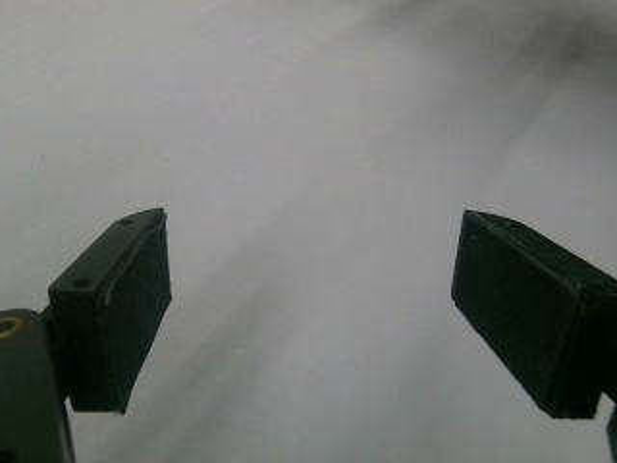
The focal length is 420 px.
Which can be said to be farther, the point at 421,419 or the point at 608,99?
the point at 608,99

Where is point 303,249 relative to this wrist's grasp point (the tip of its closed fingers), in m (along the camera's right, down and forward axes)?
(-0.002, 0.006, 0.072)

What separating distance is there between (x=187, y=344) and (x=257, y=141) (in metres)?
0.105

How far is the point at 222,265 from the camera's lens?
170mm

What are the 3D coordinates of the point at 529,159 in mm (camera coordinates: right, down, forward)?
(129, -43, 259)

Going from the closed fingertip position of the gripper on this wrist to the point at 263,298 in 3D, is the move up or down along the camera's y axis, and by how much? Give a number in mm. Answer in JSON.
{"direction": "down", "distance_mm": 25}

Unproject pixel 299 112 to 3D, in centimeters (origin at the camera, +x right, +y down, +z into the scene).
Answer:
(-0.5, -6.4, 22.6)

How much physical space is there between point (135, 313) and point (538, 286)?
0.246 feet

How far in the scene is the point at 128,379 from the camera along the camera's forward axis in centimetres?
7.6

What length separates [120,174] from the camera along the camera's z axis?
6.94 inches

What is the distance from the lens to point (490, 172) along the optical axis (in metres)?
0.244

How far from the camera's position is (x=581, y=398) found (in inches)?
3.01

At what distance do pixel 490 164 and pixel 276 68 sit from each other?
13.4cm

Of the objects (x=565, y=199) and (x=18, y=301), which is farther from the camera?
(x=565, y=199)

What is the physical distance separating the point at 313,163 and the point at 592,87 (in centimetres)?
23.7

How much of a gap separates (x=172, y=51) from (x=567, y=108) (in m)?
0.259

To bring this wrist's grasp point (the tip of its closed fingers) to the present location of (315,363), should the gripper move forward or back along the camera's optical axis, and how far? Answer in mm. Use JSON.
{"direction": "forward", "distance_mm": 49}

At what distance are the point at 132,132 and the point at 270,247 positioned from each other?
0.085 m

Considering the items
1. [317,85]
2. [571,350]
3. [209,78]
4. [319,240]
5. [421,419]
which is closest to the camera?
[571,350]

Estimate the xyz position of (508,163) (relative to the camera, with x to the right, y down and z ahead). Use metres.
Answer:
(0.114, -0.040, 0.253)

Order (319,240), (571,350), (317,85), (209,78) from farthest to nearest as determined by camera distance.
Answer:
(317,85) → (209,78) → (319,240) → (571,350)

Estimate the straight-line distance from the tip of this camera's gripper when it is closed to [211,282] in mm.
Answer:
68

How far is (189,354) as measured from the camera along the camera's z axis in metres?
0.149

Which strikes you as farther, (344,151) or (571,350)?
(344,151)

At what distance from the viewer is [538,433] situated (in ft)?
0.572

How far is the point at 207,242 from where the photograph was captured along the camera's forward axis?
17.3 centimetres

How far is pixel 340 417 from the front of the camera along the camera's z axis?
0.505 ft
